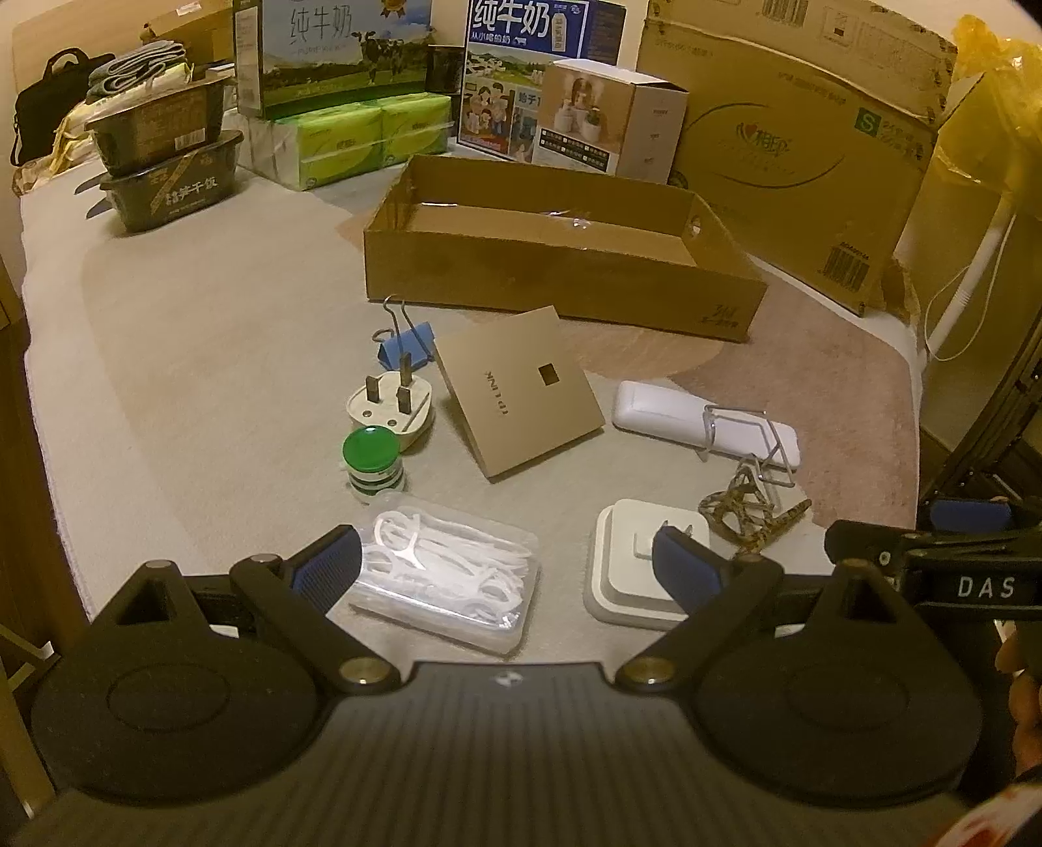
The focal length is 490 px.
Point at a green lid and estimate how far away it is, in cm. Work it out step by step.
Location: (370, 451)
Endpoints: (342, 449), (400, 449)
Span in the image = 400 - 342 = 58 px
Real span: about 3.0 cm
Distance from the camera = focal length * real span / span in the image = 490 * 3.0 / 58 = 25.3 cm
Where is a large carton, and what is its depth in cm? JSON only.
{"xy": [605, 118], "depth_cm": 46.2}
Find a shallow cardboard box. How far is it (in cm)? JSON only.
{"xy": [486, 242], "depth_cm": 34.1}
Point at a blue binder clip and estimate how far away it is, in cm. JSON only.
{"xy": [417, 336], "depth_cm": 33.1}
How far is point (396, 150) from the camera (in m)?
0.606
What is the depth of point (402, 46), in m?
0.549
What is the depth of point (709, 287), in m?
0.365
